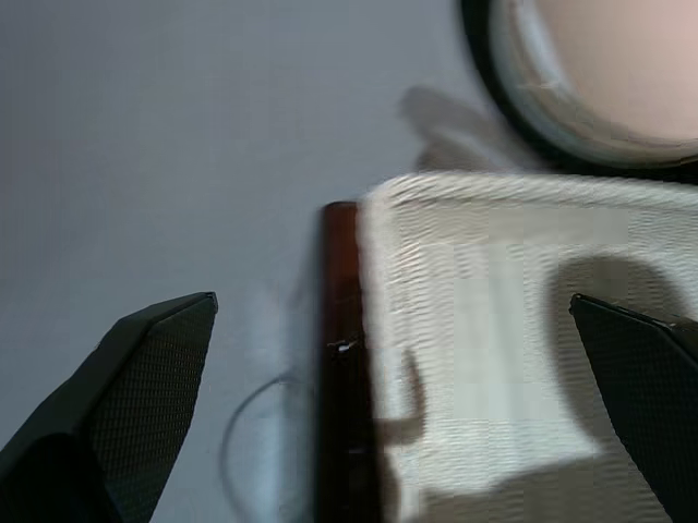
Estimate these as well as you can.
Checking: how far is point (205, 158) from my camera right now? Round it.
approx. 29 in

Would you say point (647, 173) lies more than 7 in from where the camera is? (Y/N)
Y

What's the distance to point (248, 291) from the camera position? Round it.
approx. 25 in

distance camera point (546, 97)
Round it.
approx. 14 in

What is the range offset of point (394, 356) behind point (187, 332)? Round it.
approx. 6 in

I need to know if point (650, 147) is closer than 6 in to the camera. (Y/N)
N

